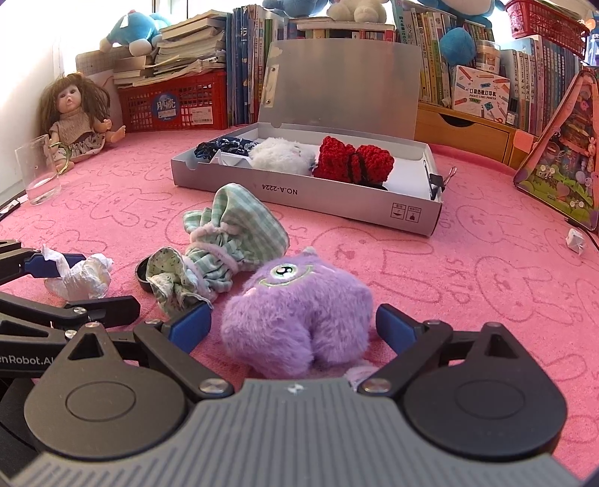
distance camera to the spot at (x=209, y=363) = 5.2 in
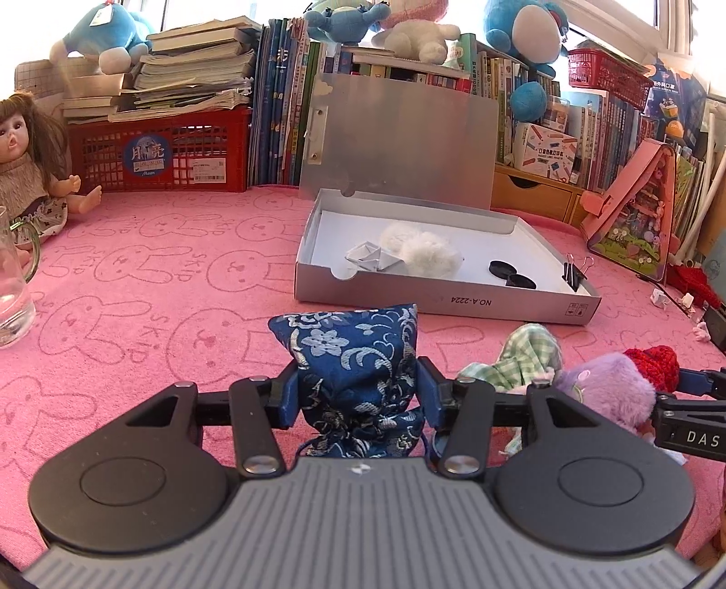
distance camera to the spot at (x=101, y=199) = 17.7 in
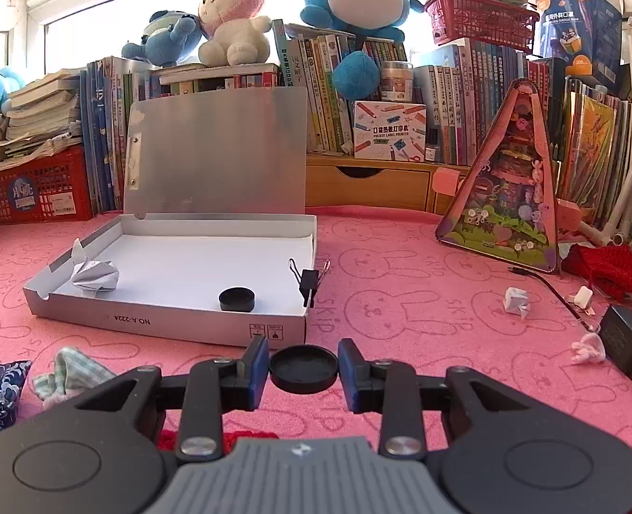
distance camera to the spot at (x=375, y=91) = 20.6 in
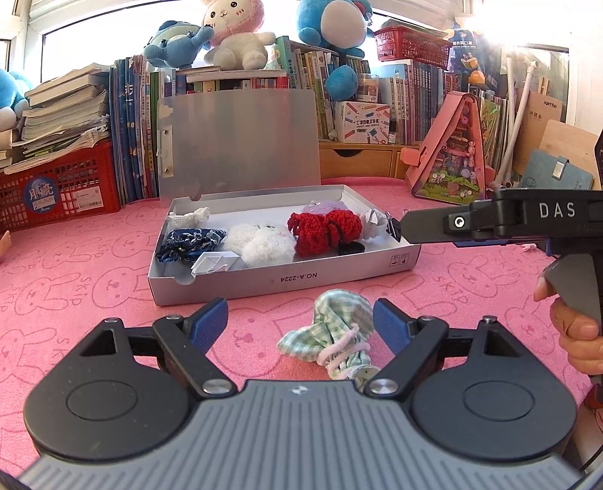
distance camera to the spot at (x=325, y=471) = 1.4 in
